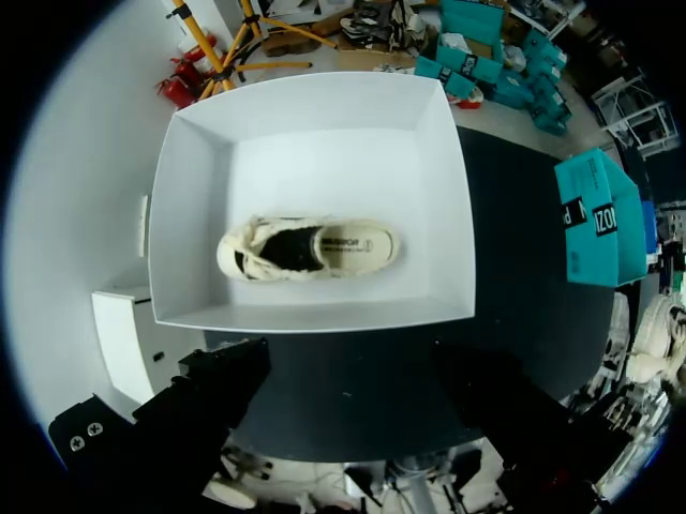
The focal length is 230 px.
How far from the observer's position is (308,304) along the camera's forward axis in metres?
0.343

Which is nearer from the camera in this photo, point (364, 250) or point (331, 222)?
point (331, 222)

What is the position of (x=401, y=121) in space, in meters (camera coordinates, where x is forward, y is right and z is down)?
(0.315, 0.086, -0.235)

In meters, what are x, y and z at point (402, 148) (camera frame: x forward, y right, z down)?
(0.342, 0.090, -0.195)

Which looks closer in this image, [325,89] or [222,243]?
[325,89]

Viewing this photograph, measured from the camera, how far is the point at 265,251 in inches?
11.19

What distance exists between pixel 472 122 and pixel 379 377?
1545 millimetres

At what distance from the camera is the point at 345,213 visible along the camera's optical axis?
1.124 ft

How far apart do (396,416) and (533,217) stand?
0.479m

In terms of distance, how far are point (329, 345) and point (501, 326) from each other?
0.319m

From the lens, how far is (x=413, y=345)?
34.7 cm

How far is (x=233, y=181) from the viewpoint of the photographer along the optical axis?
0.341 m

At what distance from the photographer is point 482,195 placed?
34.6 cm

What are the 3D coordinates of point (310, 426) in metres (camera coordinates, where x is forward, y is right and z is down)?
(0.347, -0.075, 0.313)

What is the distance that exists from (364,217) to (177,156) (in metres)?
0.310

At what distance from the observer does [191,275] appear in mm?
293

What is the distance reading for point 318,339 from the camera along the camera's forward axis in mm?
345

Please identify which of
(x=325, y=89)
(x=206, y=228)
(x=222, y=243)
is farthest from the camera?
(x=206, y=228)

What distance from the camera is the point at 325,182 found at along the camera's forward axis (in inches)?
13.45

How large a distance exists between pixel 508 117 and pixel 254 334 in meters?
1.968

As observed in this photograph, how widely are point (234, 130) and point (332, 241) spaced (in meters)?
0.258

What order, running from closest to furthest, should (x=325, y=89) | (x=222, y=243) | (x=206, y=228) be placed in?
1. (x=325, y=89)
2. (x=222, y=243)
3. (x=206, y=228)

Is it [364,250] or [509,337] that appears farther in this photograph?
[509,337]
